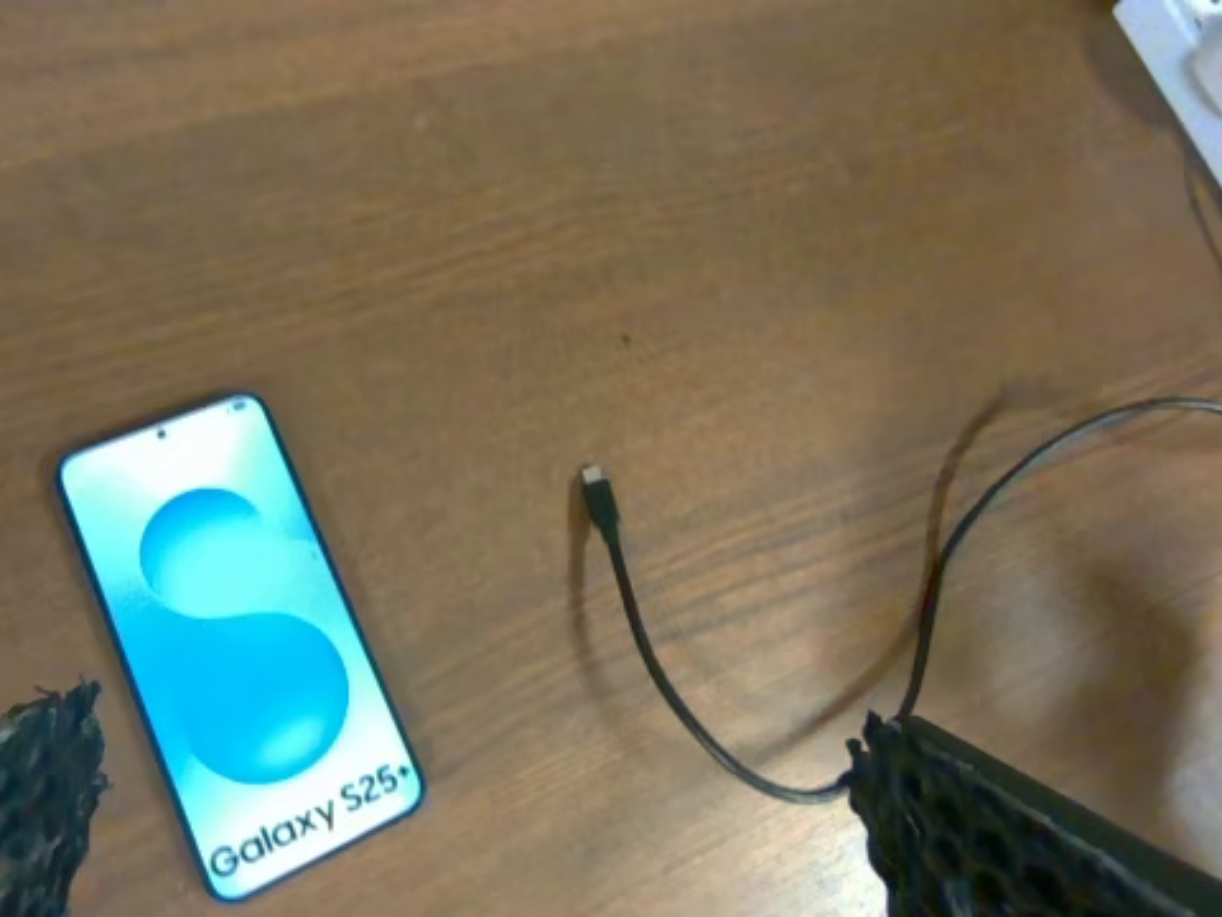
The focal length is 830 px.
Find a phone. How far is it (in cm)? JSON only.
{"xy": [268, 711], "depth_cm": 27.5}
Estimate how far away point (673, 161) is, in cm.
38.6
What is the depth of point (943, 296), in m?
0.40
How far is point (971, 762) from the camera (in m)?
0.08
